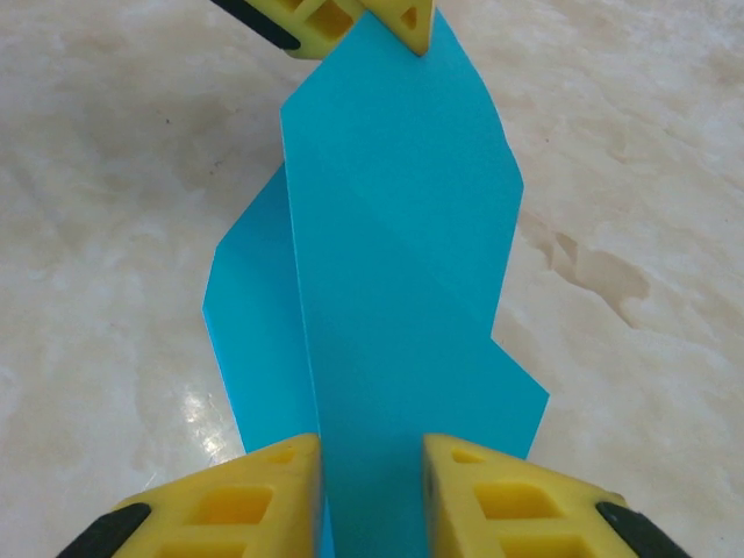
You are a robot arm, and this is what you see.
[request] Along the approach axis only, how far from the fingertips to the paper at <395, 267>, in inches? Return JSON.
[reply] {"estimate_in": 1.1}
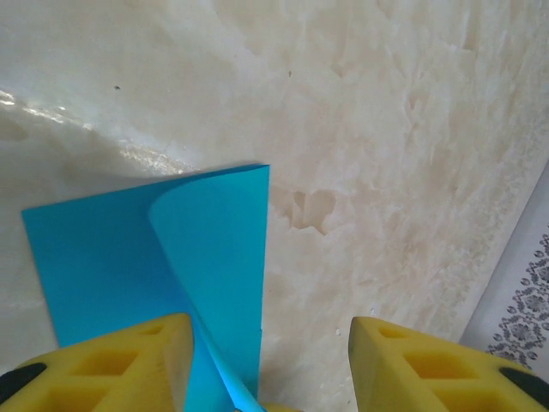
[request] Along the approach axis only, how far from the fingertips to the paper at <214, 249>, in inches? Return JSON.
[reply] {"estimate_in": 2.5}
